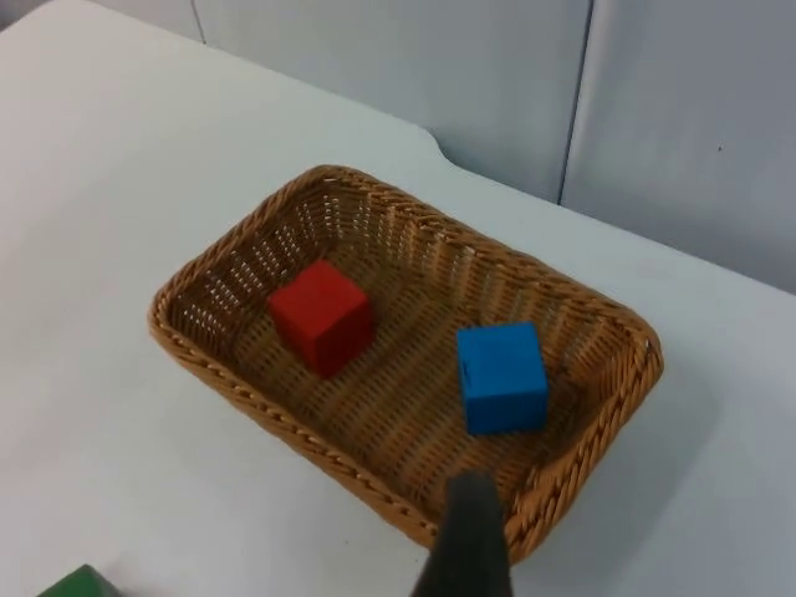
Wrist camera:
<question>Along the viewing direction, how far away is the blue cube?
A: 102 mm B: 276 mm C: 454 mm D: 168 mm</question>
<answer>C</answer>
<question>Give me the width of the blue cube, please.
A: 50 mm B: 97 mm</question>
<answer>A</answer>
